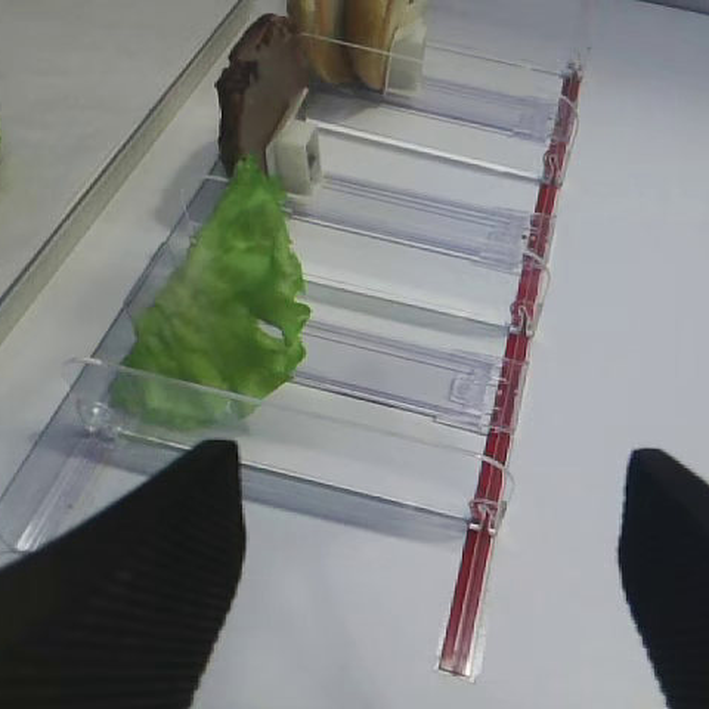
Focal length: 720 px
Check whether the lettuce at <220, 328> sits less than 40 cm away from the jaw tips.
yes
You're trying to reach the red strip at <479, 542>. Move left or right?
right
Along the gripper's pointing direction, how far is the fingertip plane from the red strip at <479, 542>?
approximately 5.4 in
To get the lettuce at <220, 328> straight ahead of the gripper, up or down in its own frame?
down
